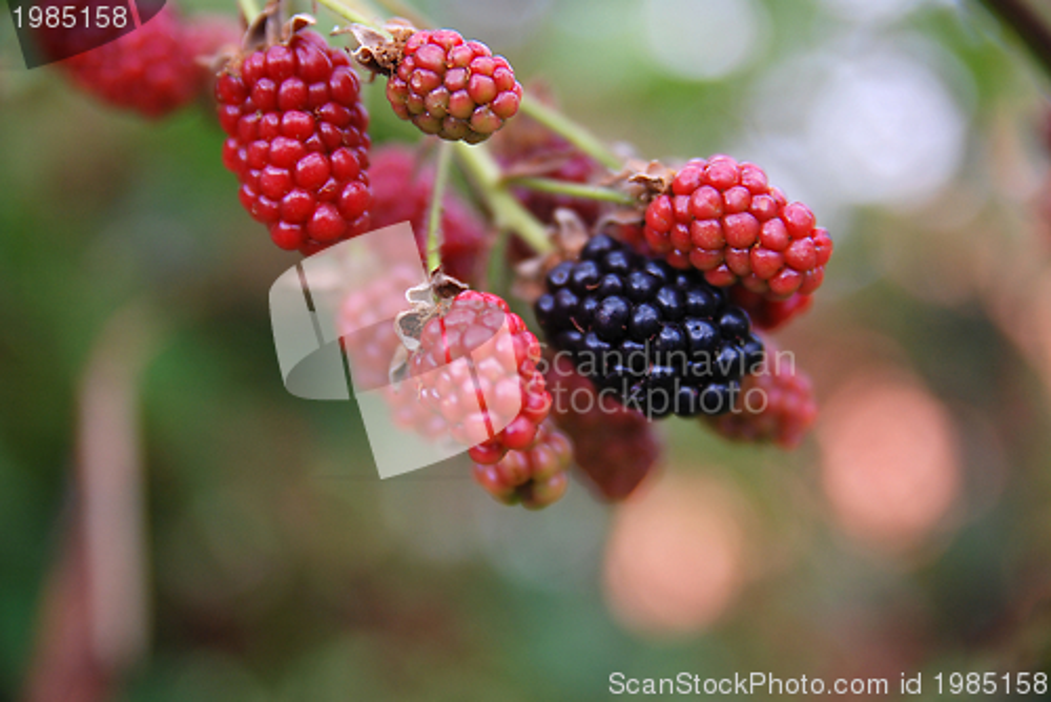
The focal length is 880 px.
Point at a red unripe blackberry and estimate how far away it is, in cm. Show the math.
Position in the image: (297, 141)
Edges: (276, 45), (320, 249)
Apparent size = √((320 - 276)² + (249 - 45)²) = 209 px
True size ≈ 2.0 cm
Depth = focal length · true size / apparent size = 880 · 2.0 / 209 = 8.4 cm
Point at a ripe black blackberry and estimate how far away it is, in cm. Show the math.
Position in the image: (648, 331)
Edges: (547, 278), (740, 379)
Apparent size = √((740 - 547)² + (379 - 278)²) = 218 px
True size ≈ 2.2 cm
Depth = focal length · true size / apparent size = 880 · 2.2 / 218 = 8.9 cm
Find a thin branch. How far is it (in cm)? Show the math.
Position in the image: (574, 190)
Edges: (505, 179), (637, 200)
Apparent size = √((637 - 505)² + (200 - 179)²) = 134 px
True size ≈ 1.4 cm
Depth = focal length · true size / apparent size = 880 · 1.4 / 134 = 9.2 cm
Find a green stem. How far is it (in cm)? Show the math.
Position in the image: (438, 207)
Edges: (429, 272), (444, 141)
Apparent size = √((444 - 429)² + (272 - 141)²) = 132 px
True size ≈ 1.3 cm
Depth = focal length · true size / apparent size = 880 · 1.3 / 132 = 8.7 cm
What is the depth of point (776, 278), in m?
0.085
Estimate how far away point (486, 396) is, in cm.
7.7
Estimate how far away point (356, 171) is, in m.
0.084
